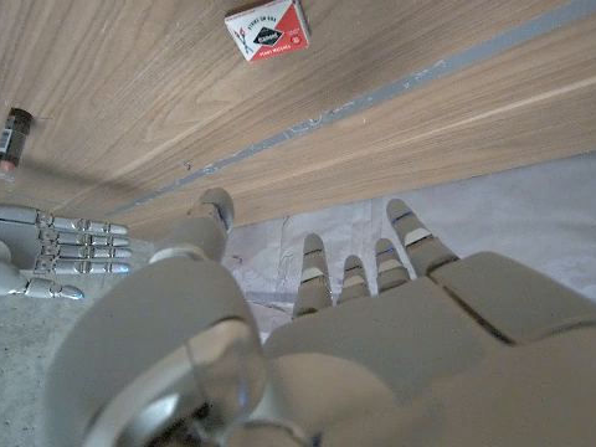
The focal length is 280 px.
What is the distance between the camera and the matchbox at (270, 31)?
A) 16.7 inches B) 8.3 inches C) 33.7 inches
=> B) 8.3 inches
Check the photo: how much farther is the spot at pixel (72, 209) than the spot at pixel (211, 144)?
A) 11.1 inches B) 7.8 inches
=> A) 11.1 inches
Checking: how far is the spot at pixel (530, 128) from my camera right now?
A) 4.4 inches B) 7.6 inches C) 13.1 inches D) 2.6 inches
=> C) 13.1 inches
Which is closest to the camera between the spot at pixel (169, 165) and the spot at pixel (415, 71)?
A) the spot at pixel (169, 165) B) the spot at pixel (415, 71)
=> B) the spot at pixel (415, 71)
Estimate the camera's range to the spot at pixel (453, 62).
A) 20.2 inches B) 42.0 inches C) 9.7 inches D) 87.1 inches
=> C) 9.7 inches
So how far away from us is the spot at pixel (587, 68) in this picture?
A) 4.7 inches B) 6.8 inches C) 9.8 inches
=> C) 9.8 inches
